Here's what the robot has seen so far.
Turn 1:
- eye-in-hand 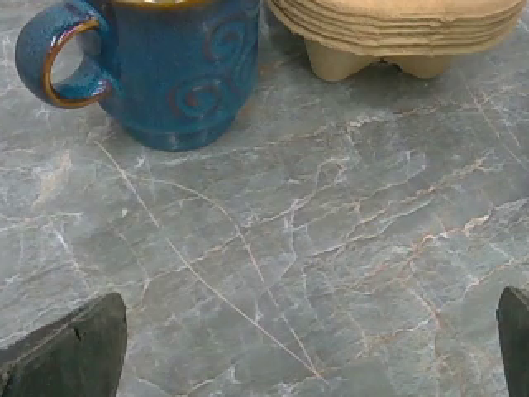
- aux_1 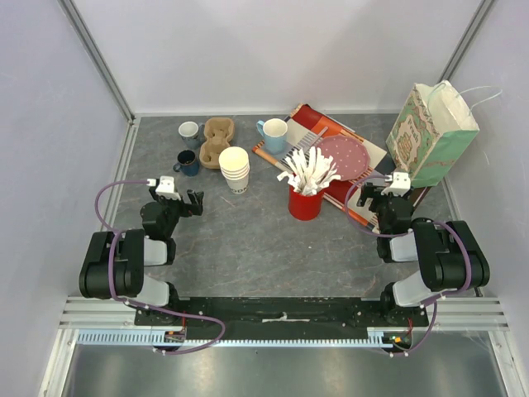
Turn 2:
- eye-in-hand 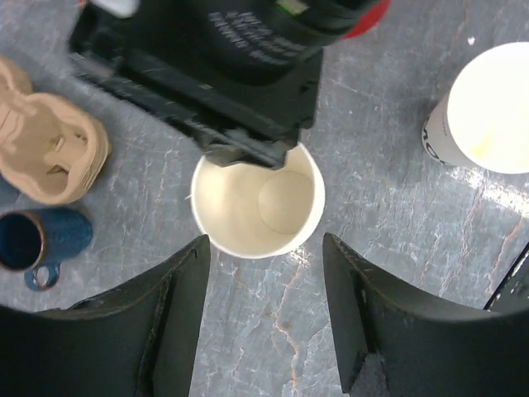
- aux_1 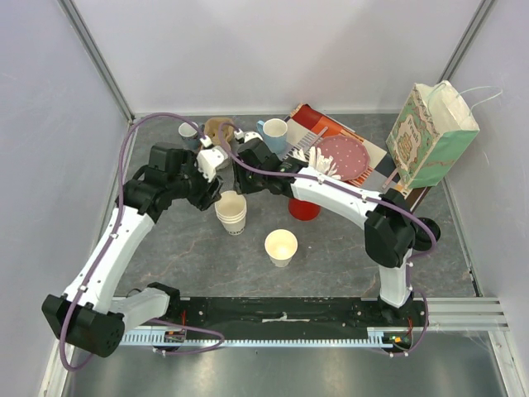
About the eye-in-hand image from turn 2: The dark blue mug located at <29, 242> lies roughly 33.3 centimeters from the fingertips.
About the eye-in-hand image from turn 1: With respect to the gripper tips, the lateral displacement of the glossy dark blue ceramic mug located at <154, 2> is 4.6 centimeters to the left.
